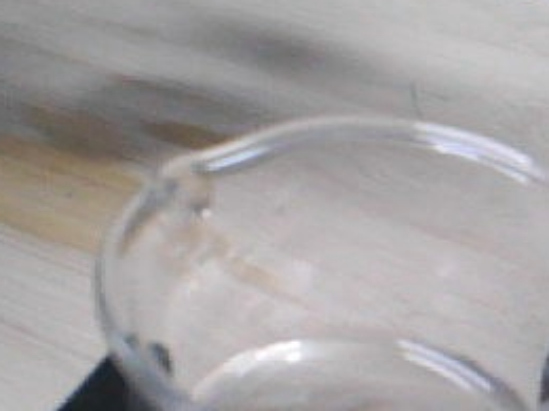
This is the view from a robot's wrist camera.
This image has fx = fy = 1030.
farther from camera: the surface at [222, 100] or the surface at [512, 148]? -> The surface at [222, 100].
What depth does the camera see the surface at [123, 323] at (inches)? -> 4.3 inches.
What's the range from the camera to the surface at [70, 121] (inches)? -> 9.4 inches.
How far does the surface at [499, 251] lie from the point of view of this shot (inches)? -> 4.5 inches.
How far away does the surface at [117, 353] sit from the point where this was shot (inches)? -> 4.5 inches.
